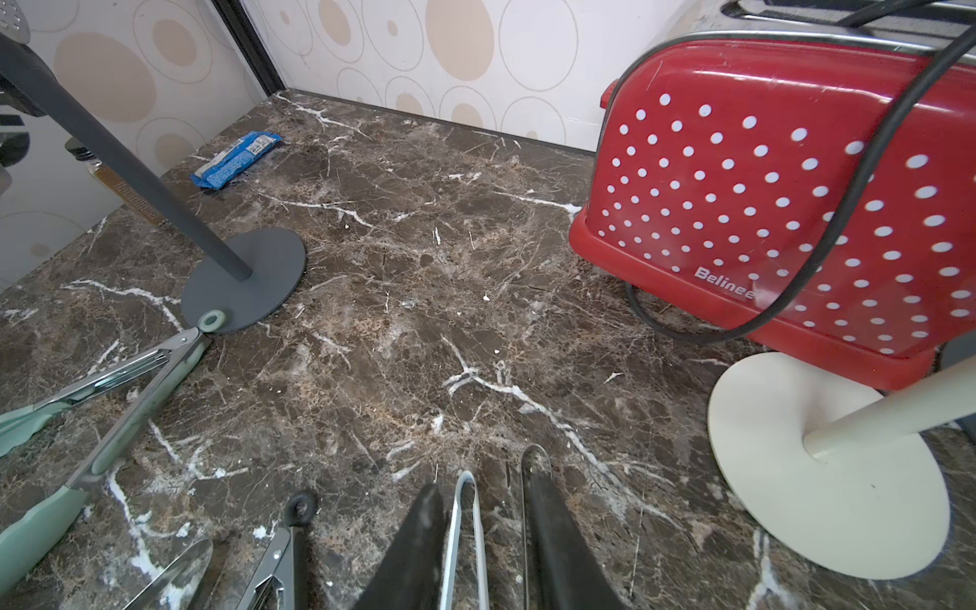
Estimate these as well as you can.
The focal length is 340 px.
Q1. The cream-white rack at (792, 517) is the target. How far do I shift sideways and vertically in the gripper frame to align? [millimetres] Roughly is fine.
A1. right: 200 mm and down: 130 mm

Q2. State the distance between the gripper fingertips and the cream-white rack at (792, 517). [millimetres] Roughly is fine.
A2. 251 mm

